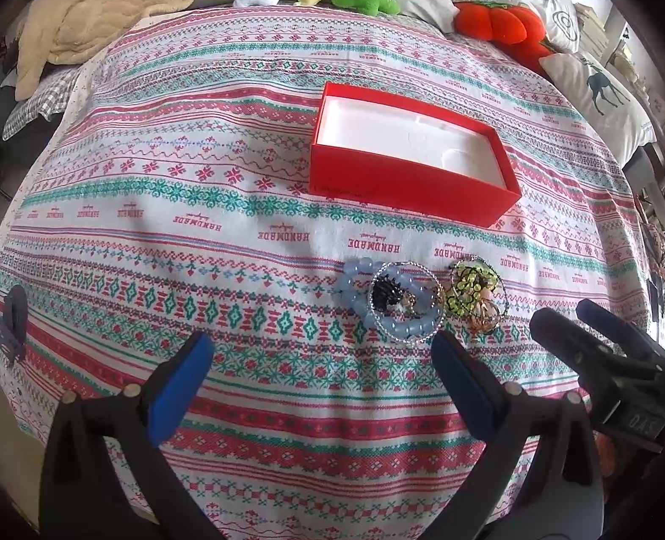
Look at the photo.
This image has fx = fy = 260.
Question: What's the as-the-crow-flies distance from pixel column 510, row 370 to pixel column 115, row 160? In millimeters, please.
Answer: Estimated: 401 millimeters.

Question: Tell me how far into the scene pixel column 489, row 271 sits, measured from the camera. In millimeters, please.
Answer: 196 millimeters.

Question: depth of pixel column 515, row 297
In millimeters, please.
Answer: It's 199 millimeters away.

